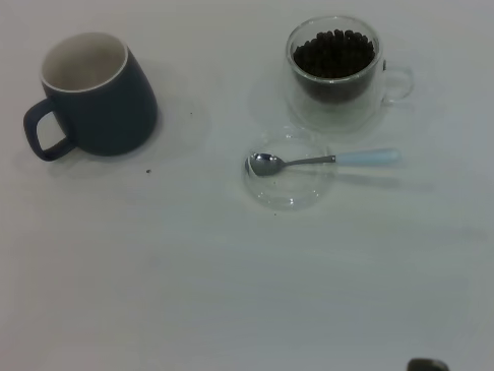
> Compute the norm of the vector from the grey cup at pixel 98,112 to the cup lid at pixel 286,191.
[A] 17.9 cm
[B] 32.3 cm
A
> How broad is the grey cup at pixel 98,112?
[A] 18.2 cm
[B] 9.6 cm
B
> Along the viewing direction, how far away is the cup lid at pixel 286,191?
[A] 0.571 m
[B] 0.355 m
A
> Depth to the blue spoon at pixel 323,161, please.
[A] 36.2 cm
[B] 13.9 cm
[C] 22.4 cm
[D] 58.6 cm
D
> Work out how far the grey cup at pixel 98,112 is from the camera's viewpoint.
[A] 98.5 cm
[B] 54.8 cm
B
